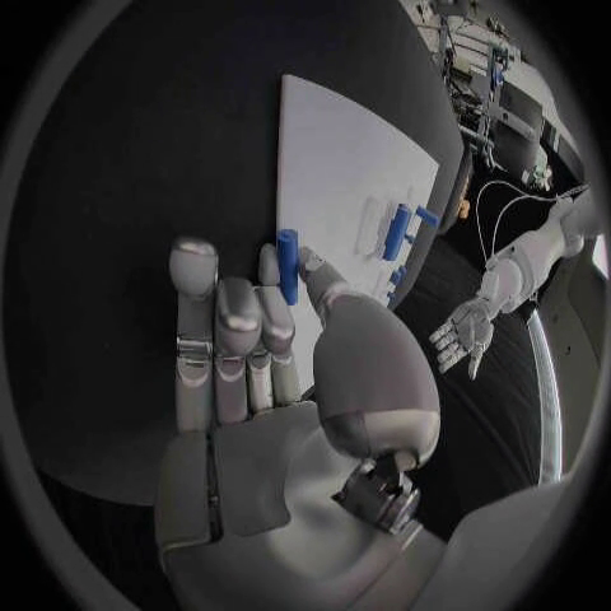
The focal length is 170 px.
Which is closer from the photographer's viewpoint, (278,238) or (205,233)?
(205,233)

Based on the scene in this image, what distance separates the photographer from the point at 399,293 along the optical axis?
0.558 meters

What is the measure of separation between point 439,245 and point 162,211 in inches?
124.26

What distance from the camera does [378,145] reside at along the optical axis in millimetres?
129

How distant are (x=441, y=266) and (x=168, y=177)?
97.52 inches

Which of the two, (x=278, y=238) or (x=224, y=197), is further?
(x=278, y=238)

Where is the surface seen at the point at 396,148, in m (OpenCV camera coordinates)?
(0.108, -0.143, 0.145)

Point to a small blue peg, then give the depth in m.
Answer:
[288,264], 0.126 m

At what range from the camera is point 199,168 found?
0.220 ft

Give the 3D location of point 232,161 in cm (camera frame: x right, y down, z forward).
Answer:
(-3.7, -6.3, 7.6)

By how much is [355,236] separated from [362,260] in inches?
1.76

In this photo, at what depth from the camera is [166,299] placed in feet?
0.290

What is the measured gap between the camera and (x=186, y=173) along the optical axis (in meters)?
0.064

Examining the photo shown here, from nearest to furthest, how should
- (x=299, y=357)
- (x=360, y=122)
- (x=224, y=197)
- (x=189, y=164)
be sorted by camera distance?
(x=189, y=164)
(x=224, y=197)
(x=360, y=122)
(x=299, y=357)

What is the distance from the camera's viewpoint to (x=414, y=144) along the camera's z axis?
162mm

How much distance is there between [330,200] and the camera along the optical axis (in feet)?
0.431

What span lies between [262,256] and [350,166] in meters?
0.097

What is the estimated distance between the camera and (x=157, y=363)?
0.333 ft
